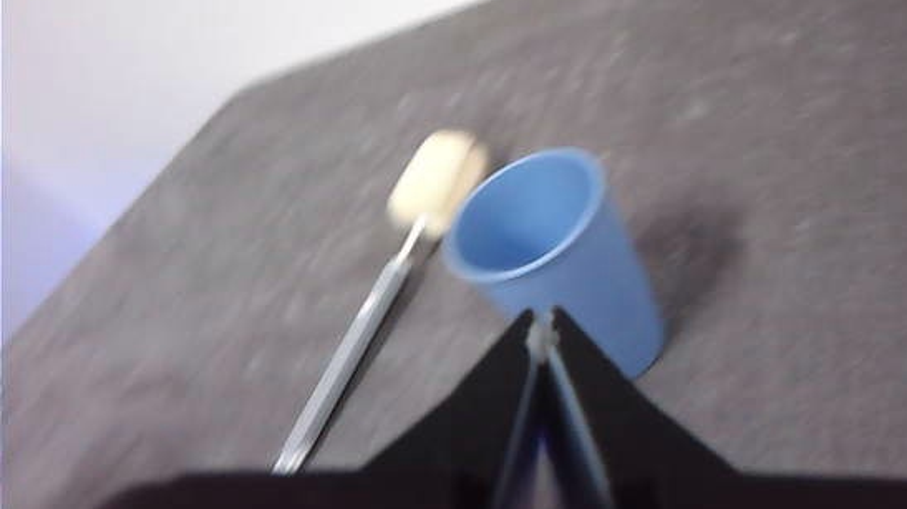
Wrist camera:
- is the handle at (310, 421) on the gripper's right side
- no
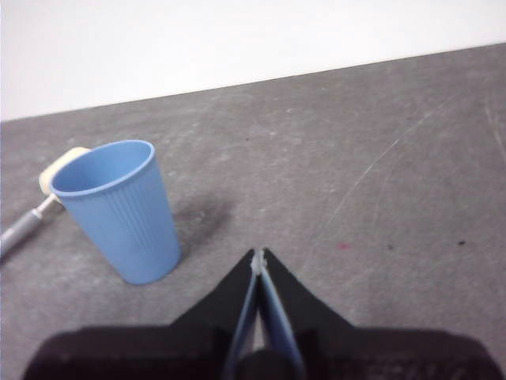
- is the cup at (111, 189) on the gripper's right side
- no
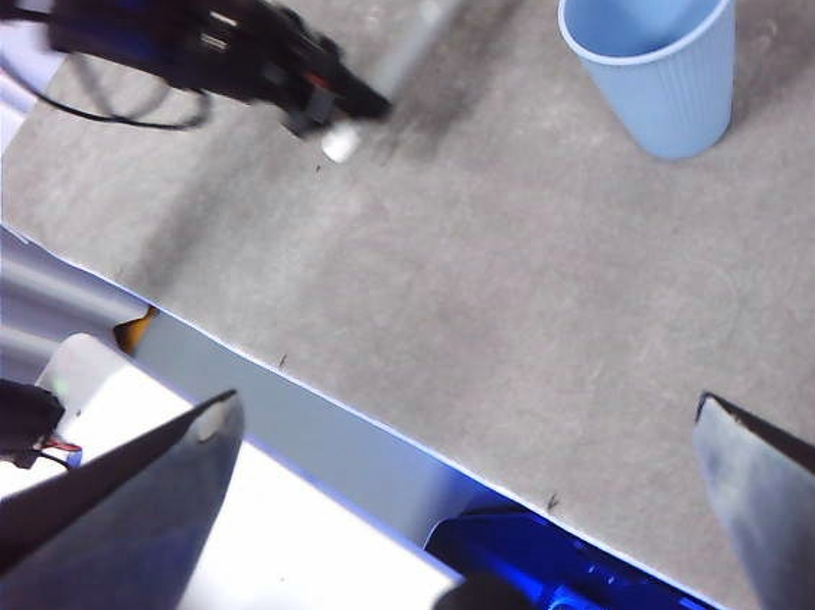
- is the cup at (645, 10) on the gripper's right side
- yes
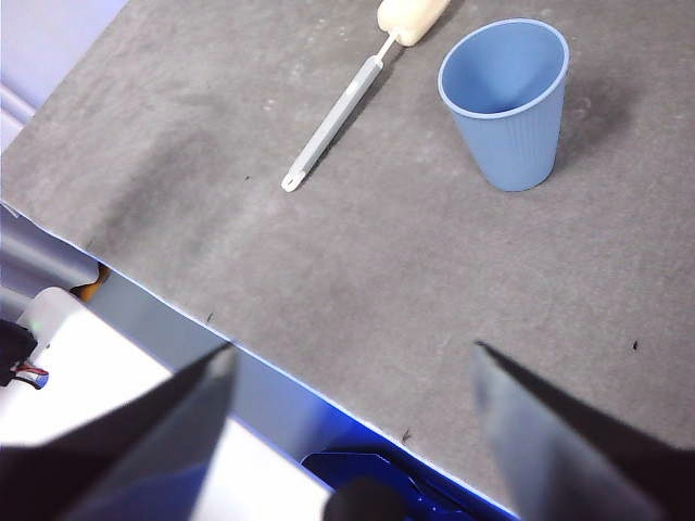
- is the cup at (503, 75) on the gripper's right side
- yes
